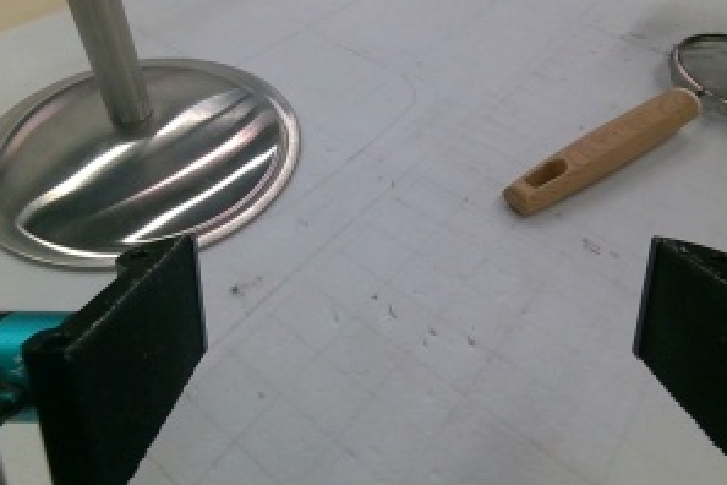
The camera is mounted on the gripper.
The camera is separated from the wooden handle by 25.0 cm.
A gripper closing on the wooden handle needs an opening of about 1.9 cm.
